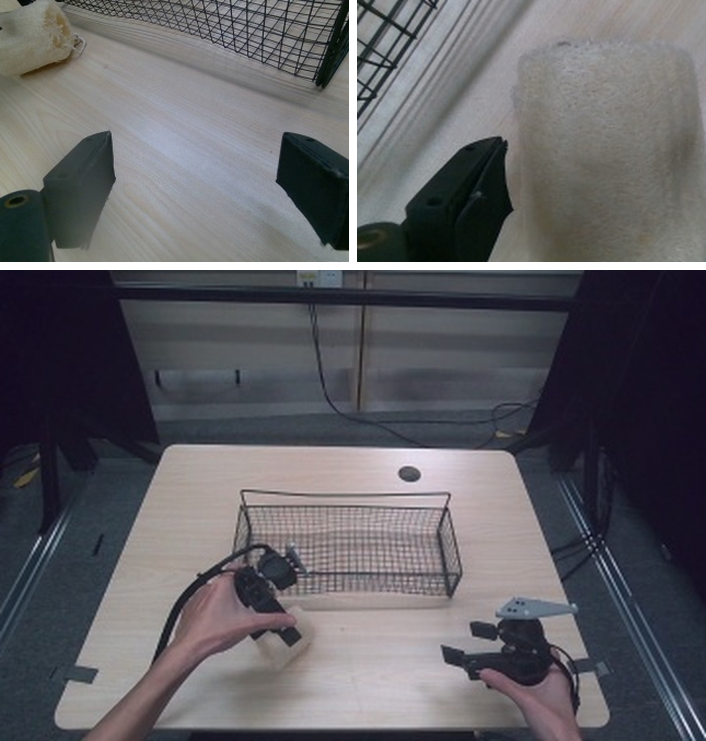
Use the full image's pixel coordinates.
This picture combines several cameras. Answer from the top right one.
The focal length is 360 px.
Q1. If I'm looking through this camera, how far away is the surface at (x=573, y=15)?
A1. Around 5.9 in

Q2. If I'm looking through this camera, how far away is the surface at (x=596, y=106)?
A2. Around 3.7 in

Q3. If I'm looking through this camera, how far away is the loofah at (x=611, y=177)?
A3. Around 3.7 in

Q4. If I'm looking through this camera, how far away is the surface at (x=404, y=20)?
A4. Around 5.8 in

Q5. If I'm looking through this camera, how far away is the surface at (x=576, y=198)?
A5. Around 3.9 in

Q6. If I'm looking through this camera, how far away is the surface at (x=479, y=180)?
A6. Around 3.3 in

